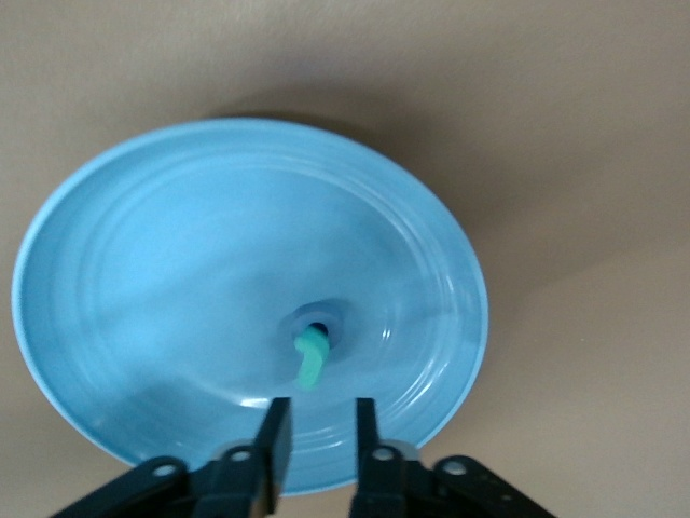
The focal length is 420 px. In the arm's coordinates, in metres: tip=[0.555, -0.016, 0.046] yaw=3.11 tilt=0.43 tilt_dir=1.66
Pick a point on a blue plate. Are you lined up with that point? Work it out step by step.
Blue plate: at (176, 264)
Going straight down, the gripper lands at: (321, 358)
Gap right in the image ~ -0.061 m
Gap up in the image ~ 0.047 m
Image right, in the arm's axes = (cos(yaw), sin(yaw)) = (cos(3.11), sin(3.11)) = (-1.000, 0.032)
Image up, in the arm's axes = (-sin(yaw), cos(yaw)) = (-0.032, -1.000)
Move = gap right * image right + gap up * image up = -0.061 * (-1.000, 0.032) + 0.047 * (-0.032, -1.000) = (0.059, -0.049) m
Target = tip + move = (0.555, -0.016) + (0.059, -0.049) = (0.614, -0.065) m
Distance to move = sqrt(0.059**2 + (-0.049)**2) = 0.077 m
Lined up (within 0.02 m)? 0.077 >= 0.02, so no
